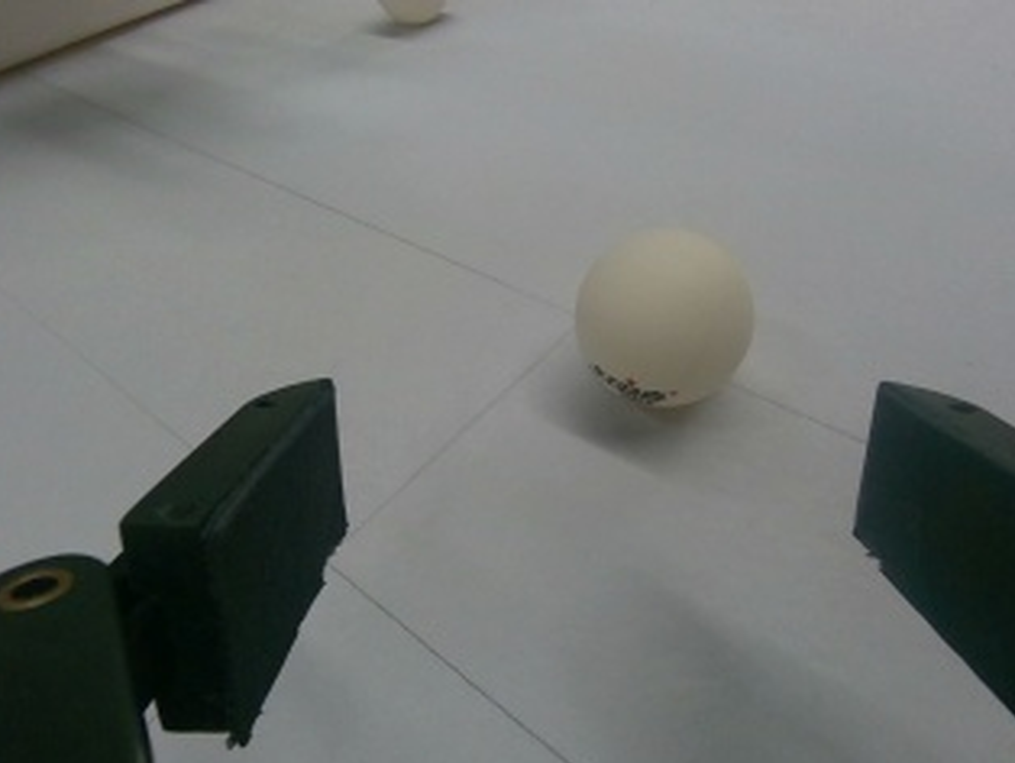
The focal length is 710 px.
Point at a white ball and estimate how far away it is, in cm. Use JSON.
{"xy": [664, 308], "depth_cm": 14.4}
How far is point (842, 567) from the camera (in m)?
0.137
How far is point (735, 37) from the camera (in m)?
0.319
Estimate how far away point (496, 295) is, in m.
0.206
